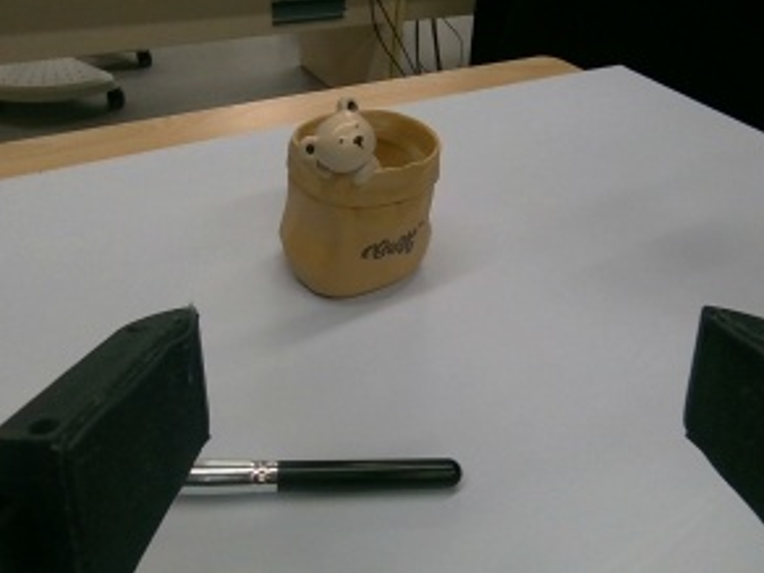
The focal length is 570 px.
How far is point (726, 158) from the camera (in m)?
0.490
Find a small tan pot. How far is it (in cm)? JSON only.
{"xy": [354, 228], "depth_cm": 28.1}
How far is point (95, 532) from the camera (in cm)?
6.5
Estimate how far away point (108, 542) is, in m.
0.067
